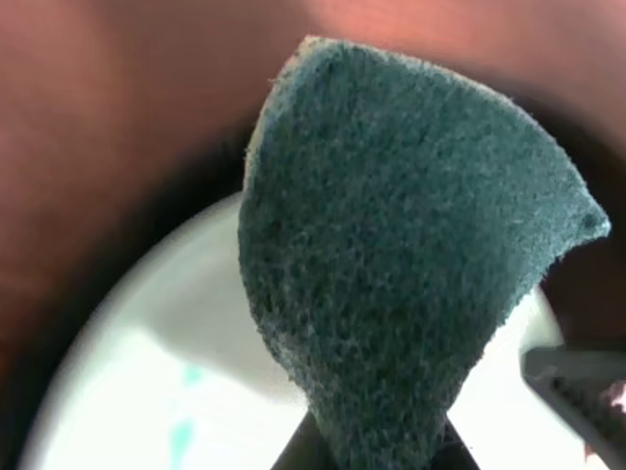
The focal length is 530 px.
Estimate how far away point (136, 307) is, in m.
0.151
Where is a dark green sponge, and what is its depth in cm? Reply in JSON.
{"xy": [416, 203], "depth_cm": 7.2}
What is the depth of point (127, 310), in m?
0.151
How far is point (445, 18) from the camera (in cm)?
23.9
